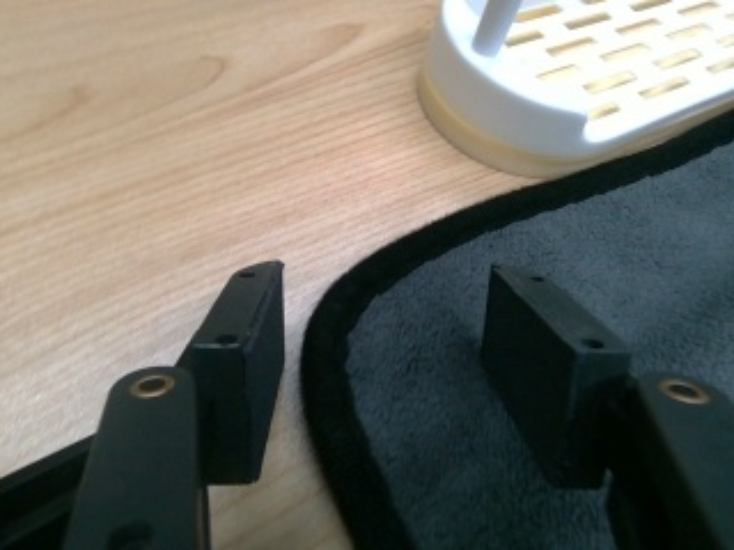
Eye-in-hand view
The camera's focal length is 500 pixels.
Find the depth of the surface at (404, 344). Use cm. 10
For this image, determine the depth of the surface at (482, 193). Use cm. 14
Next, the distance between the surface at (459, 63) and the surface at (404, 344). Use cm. 8
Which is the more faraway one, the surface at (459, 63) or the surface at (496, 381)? surface at (459, 63)
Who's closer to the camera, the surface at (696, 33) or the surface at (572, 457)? surface at (572, 457)
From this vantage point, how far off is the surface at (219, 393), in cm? 7
